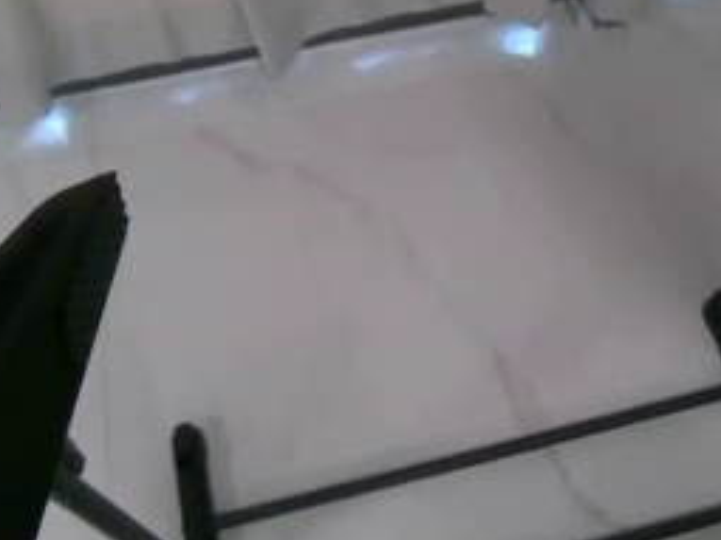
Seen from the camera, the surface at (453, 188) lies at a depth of 4 feet.
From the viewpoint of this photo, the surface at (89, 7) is 4 feet away.
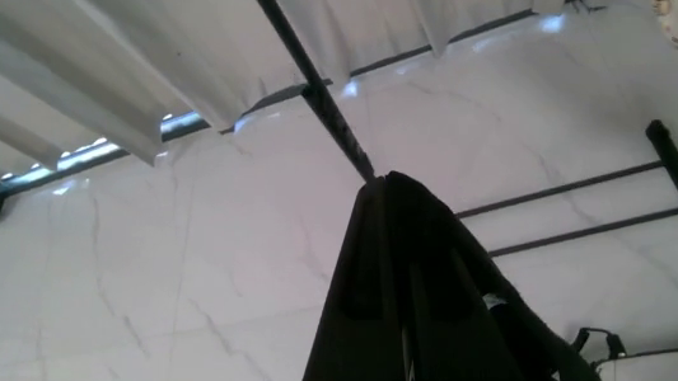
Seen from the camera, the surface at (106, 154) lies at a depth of 7 feet.
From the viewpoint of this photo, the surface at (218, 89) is 6 feet away.
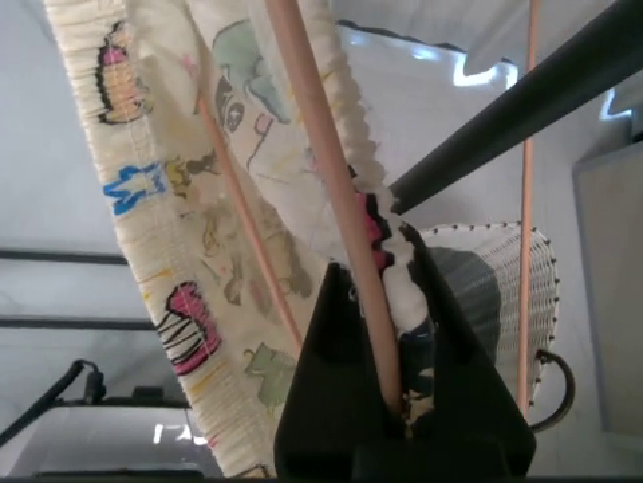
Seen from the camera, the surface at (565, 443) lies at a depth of 4 feet.
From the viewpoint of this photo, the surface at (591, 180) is 4 feet away.
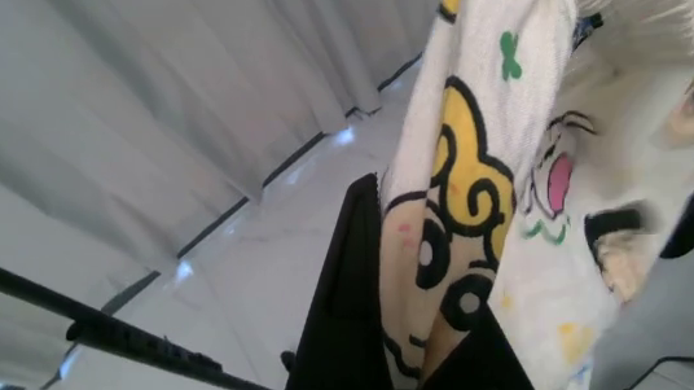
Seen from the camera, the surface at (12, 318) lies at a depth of 4 feet.
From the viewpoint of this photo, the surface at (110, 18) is 3 feet away.
